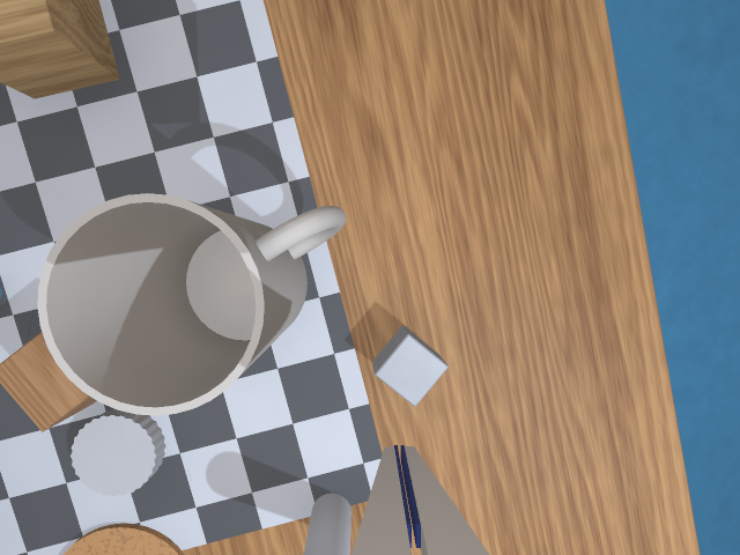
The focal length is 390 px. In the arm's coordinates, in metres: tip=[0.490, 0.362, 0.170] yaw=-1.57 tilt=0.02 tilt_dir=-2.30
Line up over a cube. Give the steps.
Cube: pixel (408, 365)
Where the gripper would land: (382, 371)
Offset right in the image ≈ 0.015 m
Offset up in the image ≈ 0.003 m
Image right, in the arm's axes = (cos(yaw), sin(yaw)) = (cos(-1.57), sin(-1.57)) = (0.001, -1.000)
Image up, in the arm's axes = (-sin(yaw), cos(yaw)) = (1.000, 0.001)
Move = offset right × image right + offset up × image up = 0.015 × (0.001, -1.000) + 0.003 × (1.000, 0.001) = (0.003, -0.015) m
Goal = tip + move = (0.490, 0.362) + (0.003, -0.015) = (0.493, 0.347) m
Length of the move = √(0.003² + (-0.015)²) = 0.015 m
Lined up before the move (within 0.02 m)? 0.015 < 0.02, so yes
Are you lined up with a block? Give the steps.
Block: pixel (41, 385)
Where the gripper would land: (382, 371)
Offset right in the image ≈ -0.183 m
Offset up in the image ≈ 0.001 m
Image right, in the arm's axes = (cos(yaw), sin(yaw)) = (cos(-1.57), sin(-1.57)) = (0.001, -1.000)
Image up, in the arm's axes = (-sin(yaw), cos(yaw)) = (1.000, 0.001)
Move = offset right × image right + offset up × image up = -0.183 × (0.001, -1.000) + 0.001 × (1.000, 0.001) = (0.001, 0.183) m
Goal = tip + move = (0.490, 0.362) + (0.001, 0.183) = (0.491, 0.545) m
Length of the move = √(0.001² + 0.183²) = 0.183 m
Lined up (within 0.02 m)? 0.183 ≥ 0.02, so no
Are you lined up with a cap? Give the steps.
Cap: pixel (118, 452)
Where the gripper would land: (382, 371)
Offset right in the image ≈ -0.163 m
Offset up in the image ≈ -0.052 m
Image right, in the arm's axes = (cos(yaw), sin(yaw)) = (cos(-1.57), sin(-1.57)) = (0.001, -1.000)
Image up, in the arm's axes = (-sin(yaw), cos(yaw)) = (1.000, 0.001)
Move = offset right × image right + offset up × image up = -0.163 × (0.001, -1.000) + (-0.052) × (1.000, 0.001) = (-0.052, 0.163) m
Goal = tip + move = (0.490, 0.362) + (-0.052, 0.163) = (0.438, 0.525) m
Length of the move = √((-0.052)² + 0.163²) = 0.171 m
Lined up (within 0.02 m)? 0.171 ≥ 0.02, so no
